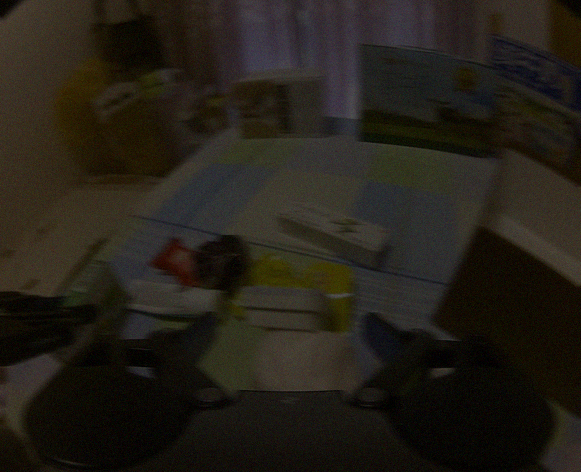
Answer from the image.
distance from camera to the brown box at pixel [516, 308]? 5.7 in
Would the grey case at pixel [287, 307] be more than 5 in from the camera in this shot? Yes
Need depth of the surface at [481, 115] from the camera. 14.9 in
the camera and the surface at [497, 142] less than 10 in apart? No
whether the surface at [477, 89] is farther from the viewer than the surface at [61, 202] No
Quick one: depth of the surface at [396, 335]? 3.8 in
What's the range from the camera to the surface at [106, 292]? 9.1 in
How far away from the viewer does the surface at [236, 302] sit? 9.9 in
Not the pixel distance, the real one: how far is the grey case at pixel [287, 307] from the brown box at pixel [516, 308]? 6.8 in
